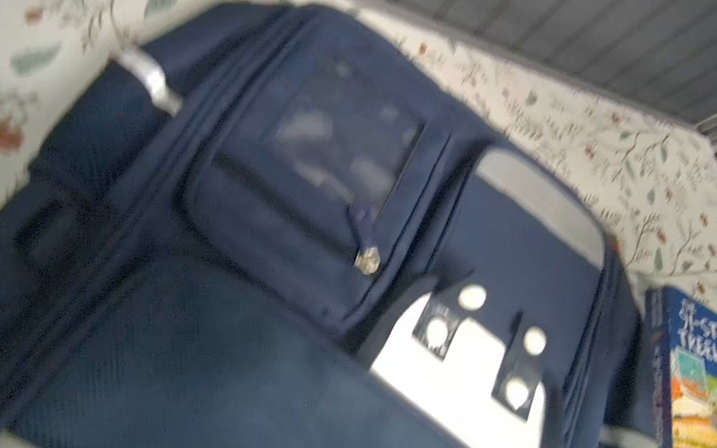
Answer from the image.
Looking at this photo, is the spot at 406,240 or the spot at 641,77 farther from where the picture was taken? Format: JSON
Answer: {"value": "spot at 641,77"}
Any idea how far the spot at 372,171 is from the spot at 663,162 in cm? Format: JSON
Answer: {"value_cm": 49.6}
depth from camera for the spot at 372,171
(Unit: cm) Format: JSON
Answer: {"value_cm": 24.7}
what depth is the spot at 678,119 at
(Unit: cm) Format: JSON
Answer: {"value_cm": 67.0}
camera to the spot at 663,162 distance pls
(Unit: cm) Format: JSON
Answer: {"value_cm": 55.4}
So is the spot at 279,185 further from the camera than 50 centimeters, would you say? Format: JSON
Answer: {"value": false}
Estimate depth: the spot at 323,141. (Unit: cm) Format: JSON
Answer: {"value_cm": 23.8}
